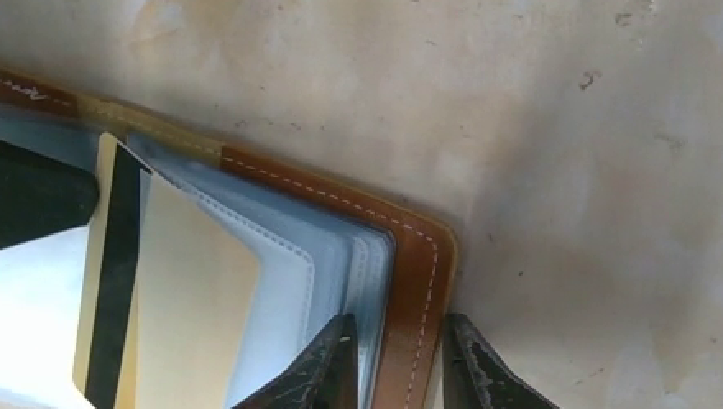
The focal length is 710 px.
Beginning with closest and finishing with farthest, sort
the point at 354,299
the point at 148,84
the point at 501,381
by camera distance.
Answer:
1. the point at 501,381
2. the point at 354,299
3. the point at 148,84

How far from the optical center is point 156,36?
0.163 m

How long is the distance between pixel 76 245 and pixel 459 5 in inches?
4.57

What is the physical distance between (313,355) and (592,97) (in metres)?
0.064

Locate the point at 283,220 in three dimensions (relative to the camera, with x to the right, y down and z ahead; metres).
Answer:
(-0.016, 0.004, 0.149)

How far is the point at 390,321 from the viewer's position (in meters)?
0.151

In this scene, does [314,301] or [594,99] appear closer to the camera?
[594,99]

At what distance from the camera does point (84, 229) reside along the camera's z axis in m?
0.182

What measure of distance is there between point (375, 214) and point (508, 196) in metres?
0.028

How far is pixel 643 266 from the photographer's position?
0.125 metres

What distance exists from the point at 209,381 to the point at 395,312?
0.053 metres

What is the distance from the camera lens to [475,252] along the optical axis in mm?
141

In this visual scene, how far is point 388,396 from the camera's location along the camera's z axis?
0.519ft

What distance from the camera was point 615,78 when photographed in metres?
0.117

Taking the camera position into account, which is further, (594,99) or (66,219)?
(66,219)

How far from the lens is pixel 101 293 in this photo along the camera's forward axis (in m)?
0.184

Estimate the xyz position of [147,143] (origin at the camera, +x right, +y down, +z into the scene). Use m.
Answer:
(-0.049, -0.014, 0.169)

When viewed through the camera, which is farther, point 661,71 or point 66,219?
point 66,219

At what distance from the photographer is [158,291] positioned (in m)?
0.172

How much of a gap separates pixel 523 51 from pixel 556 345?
5.8 cm

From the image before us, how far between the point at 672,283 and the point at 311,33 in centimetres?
8.4

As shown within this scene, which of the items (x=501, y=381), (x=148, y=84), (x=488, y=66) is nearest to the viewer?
(x=501, y=381)

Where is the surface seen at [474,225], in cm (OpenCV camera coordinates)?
(2.2, 0.4, 13.9)
